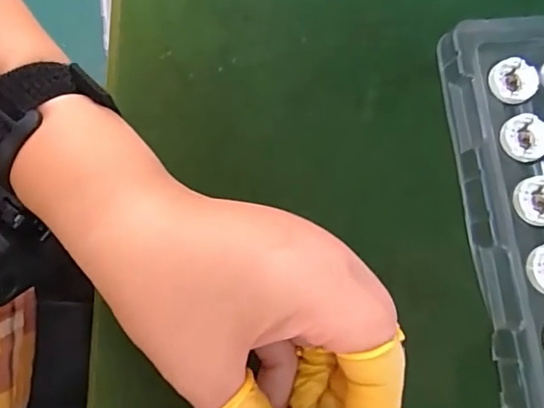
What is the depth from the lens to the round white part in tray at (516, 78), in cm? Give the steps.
Edges: (487, 81), (539, 81)
True size across the view ~ 2.6 cm
Size in the image = 539 - 487 = 52 px
Focal length ~ 520 px
Depth = focal length * true size / size in the image = 520 * 2.6 / 52 = 26.0 cm
